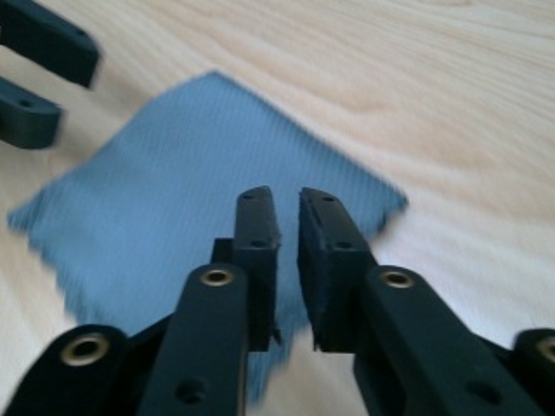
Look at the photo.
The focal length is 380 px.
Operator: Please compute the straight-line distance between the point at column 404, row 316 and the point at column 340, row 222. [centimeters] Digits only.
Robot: 2.7
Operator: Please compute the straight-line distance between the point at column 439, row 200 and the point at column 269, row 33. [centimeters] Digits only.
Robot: 14.1
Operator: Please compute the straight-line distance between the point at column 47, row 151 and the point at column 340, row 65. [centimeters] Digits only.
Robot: 15.9
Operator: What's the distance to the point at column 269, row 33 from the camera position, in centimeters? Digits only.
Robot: 22.2
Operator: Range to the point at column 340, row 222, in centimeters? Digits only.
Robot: 8.4
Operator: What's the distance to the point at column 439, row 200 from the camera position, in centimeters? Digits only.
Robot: 15.0
